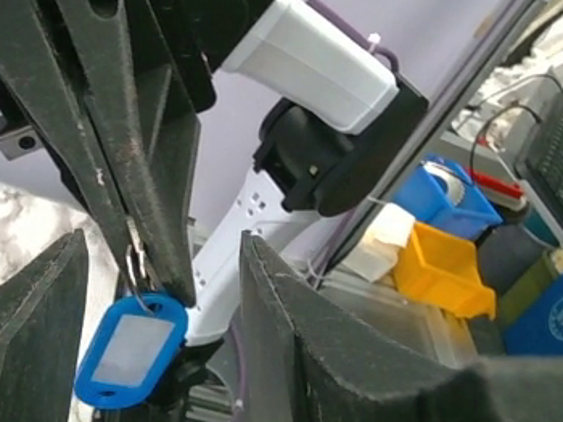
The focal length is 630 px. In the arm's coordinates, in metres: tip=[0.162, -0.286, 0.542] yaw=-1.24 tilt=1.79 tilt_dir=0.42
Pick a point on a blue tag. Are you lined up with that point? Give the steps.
Blue tag: at (137, 340)
Where the gripper would land if it went straight down: (146, 280)
Gap right in the image ≈ 0.004 m
Gap up in the image ≈ -0.004 m
Image right, in the arm's axes = (cos(yaw), sin(yaw)) = (cos(-1.24), sin(-1.24)) = (0.325, -0.946)
Image up, in the arm's axes = (-sin(yaw), cos(yaw)) = (0.946, 0.325)
Move = gap right · image right + gap up · image up = 0.004 · (0.325, -0.946) + (-0.004) · (0.946, 0.325) = (-0.002, -0.005) m
New position = tip + move = (0.162, -0.286) + (-0.002, -0.005) = (0.160, -0.291) m
Length of the move = √((-0.002)² + (-0.005)²) = 0.005 m
Lined up (within 0.02 m)? 0.005 < 0.02, so yes
